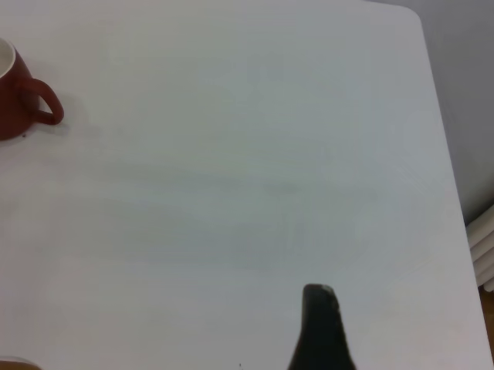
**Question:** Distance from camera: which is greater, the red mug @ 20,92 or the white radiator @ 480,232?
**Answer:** The white radiator lies farther out.

